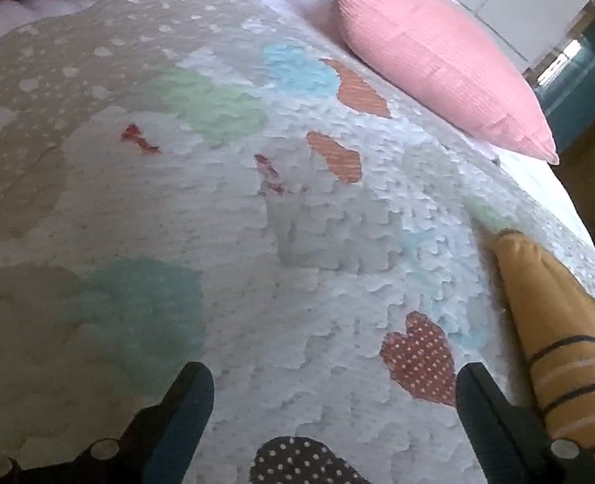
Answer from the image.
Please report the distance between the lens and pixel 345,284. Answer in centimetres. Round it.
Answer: Looks like 21 cm.
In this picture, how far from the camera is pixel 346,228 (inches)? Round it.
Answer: Around 9 in.
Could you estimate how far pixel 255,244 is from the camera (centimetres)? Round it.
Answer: 19 cm.
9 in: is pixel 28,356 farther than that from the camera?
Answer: No.
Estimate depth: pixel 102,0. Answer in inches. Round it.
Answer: Its depth is about 10 in.
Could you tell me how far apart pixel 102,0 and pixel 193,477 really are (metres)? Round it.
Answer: Roughly 0.34 m.
